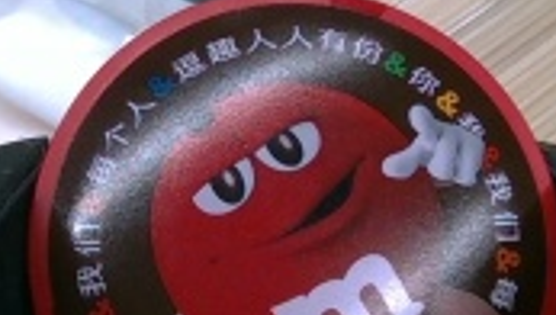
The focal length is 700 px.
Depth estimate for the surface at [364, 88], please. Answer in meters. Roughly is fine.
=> 0.08 m
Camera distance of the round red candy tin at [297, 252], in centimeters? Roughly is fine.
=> 8 cm
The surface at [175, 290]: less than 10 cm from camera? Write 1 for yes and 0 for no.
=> 1
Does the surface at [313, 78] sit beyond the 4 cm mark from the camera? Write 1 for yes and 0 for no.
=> 1
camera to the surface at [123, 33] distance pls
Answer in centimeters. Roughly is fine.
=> 28 cm
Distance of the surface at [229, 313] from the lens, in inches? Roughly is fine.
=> 3 in
